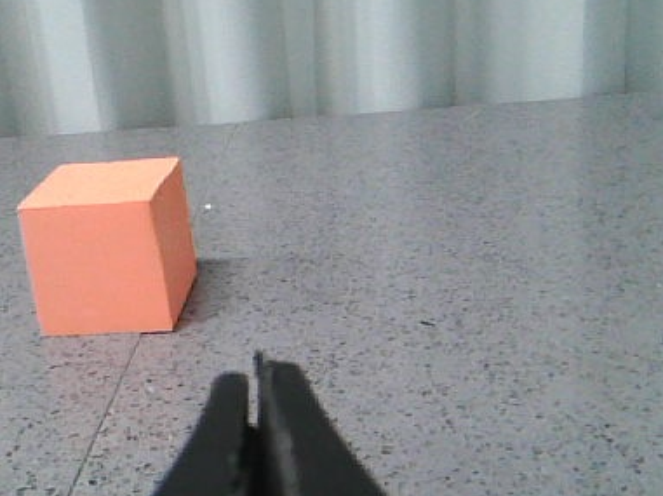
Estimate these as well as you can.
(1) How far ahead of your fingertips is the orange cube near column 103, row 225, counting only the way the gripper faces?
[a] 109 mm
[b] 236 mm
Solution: b
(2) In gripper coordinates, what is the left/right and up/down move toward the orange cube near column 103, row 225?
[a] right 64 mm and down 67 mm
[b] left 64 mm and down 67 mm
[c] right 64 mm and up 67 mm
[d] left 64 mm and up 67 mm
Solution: b
